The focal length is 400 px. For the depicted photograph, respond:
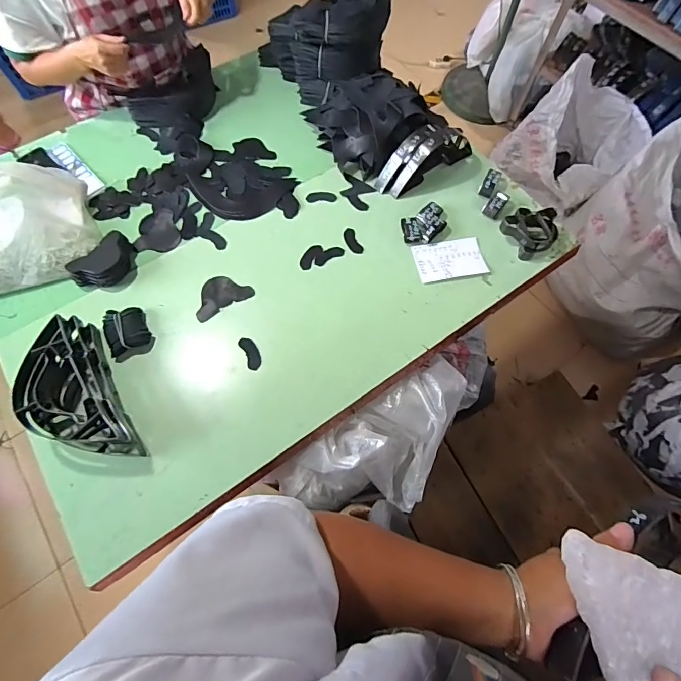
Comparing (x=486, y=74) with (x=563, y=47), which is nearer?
(x=563, y=47)

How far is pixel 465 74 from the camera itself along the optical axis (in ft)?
6.738

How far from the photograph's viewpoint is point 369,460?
0.788m

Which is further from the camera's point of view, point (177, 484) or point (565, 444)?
point (565, 444)

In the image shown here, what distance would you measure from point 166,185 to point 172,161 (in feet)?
0.254

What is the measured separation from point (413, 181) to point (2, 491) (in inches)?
62.37

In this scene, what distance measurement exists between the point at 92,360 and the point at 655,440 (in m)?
1.597

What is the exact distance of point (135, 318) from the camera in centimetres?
82.8

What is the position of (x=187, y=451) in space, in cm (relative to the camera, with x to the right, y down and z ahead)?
(-27.9, 20.1, 74.6)

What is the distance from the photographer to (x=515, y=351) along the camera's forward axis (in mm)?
1588

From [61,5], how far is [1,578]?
160.0 centimetres

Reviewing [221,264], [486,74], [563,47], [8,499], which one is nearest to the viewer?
[221,264]

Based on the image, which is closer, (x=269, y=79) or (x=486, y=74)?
(x=269, y=79)

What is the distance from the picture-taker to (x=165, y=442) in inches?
29.58

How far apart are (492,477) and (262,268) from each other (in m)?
1.002

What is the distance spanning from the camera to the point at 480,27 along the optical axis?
1889mm

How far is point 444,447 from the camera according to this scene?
1.347m

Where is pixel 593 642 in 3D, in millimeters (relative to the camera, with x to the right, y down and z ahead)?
(198, 235, 321)

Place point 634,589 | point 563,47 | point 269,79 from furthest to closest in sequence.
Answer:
point 563,47, point 269,79, point 634,589

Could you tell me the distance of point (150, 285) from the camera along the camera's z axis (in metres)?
0.874

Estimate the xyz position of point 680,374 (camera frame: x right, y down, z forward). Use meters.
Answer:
(1.140, 0.111, 1.348)

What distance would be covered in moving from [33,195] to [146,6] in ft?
1.739

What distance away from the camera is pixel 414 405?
0.823m
